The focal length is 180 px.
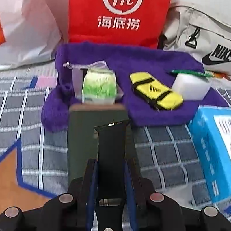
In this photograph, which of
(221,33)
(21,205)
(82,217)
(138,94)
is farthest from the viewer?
(221,33)

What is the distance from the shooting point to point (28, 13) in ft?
0.818

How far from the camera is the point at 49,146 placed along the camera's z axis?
24.2 centimetres

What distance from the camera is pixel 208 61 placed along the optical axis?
17.59 inches

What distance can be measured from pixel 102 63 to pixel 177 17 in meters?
0.246

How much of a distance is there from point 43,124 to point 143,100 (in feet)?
0.604

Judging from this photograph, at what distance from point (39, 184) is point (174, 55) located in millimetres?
419

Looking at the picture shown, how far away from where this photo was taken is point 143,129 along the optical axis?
0.297m

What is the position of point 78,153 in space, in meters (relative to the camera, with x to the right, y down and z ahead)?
(-0.040, 0.041, 0.184)

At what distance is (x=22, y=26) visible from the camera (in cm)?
25.8

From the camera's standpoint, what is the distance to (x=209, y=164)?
246 mm

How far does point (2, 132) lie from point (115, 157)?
0.223 meters

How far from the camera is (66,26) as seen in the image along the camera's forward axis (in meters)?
0.391

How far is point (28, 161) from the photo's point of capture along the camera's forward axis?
220 millimetres

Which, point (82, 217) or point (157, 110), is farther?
point (157, 110)

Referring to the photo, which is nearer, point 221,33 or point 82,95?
point 82,95

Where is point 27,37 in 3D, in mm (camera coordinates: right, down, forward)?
(-168, -151, 288)
